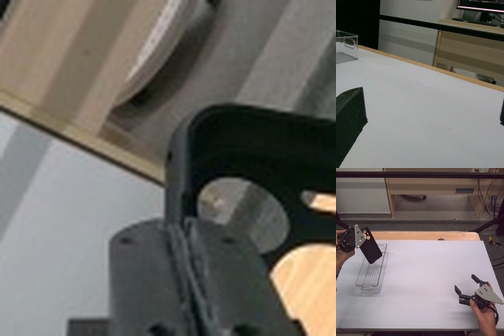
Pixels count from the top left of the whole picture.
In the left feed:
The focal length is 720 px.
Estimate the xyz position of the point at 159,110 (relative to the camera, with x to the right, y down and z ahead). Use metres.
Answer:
(-0.027, -0.150, 1.946)

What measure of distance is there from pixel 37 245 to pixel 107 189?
0.177 metres

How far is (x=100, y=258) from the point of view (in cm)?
147.0

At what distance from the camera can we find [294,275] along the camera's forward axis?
0.438m

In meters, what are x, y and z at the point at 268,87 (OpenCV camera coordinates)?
(0.214, -0.171, 1.606)

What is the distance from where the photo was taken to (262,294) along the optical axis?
0.089 meters

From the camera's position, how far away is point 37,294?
1.430 m

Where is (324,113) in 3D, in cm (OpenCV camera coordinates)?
(29.9, -10.2, 143.7)

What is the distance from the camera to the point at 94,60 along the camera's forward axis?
1.381 meters

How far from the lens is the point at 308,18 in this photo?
5.218 feet

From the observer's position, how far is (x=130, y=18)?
1387mm

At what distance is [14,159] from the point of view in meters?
1.328

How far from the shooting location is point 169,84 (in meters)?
1.961
